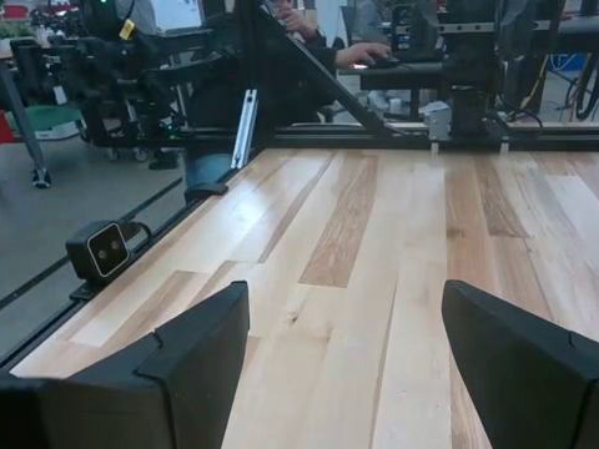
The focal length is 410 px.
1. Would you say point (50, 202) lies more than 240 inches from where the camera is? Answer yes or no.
No.
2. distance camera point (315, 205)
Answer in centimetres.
~52.5 centimetres.
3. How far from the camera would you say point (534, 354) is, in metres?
~0.069 metres.
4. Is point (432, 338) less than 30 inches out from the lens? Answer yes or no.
Yes.
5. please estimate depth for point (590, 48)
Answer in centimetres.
~97.8 centimetres.
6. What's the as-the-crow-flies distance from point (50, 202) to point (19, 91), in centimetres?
~89.7 centimetres.
